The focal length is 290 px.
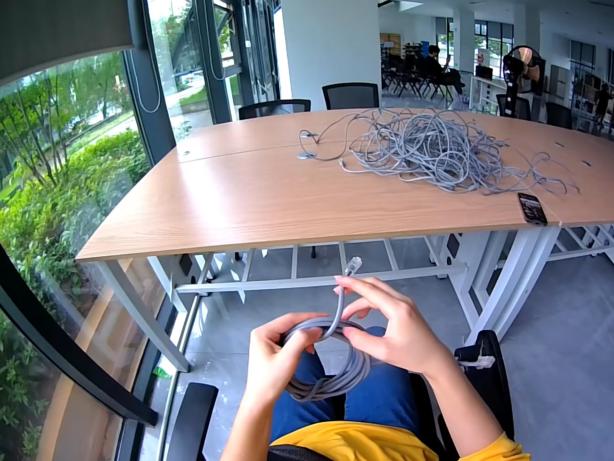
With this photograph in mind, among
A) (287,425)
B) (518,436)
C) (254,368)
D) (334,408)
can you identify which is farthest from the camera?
(518,436)

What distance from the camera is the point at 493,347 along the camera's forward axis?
1.561 ft

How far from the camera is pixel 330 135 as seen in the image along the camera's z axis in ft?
3.719

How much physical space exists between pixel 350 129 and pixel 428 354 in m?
0.920

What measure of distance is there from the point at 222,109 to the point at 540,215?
2504 millimetres

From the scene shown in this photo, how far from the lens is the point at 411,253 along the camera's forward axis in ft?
6.497

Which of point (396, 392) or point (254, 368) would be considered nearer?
point (254, 368)

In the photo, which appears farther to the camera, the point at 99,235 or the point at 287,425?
the point at 99,235

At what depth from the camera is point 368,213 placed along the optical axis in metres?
0.681

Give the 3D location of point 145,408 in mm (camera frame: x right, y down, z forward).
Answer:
(-689, 726, 912)

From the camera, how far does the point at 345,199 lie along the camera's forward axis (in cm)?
74.7

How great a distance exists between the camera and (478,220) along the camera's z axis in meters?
0.628

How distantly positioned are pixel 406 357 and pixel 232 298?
61.04 inches

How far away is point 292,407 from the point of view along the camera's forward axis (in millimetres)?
518

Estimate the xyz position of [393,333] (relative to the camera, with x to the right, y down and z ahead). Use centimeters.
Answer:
(8.5, 10.0, 26.3)

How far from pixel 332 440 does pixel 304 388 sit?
0.584ft

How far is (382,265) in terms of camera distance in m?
1.855

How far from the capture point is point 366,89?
224.7cm

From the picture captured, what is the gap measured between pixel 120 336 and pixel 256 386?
137.2cm

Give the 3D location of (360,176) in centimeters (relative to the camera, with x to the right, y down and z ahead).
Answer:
(15.9, -16.3, 84.6)

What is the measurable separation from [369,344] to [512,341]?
4.186 feet

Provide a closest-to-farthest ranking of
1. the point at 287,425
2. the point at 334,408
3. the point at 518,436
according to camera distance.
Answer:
the point at 287,425, the point at 334,408, the point at 518,436

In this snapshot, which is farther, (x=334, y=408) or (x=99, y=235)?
(x=99, y=235)
